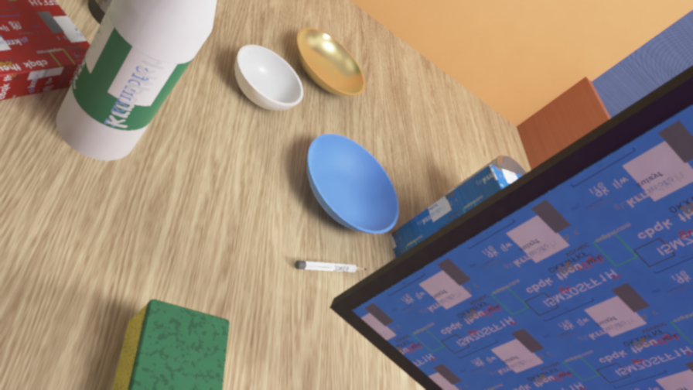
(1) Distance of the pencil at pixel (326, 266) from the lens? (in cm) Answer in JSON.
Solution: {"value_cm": 48.5}
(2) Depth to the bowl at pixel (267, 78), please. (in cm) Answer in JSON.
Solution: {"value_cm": 58.9}
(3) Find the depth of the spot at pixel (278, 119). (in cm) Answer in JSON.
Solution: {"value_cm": 57.1}
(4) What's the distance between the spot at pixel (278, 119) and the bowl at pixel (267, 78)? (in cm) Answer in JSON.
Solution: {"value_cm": 5.5}
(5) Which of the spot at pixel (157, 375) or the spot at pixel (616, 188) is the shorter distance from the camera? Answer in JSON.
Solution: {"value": "spot at pixel (616, 188)"}
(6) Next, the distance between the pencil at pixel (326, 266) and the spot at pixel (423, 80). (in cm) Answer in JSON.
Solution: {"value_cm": 52.6}
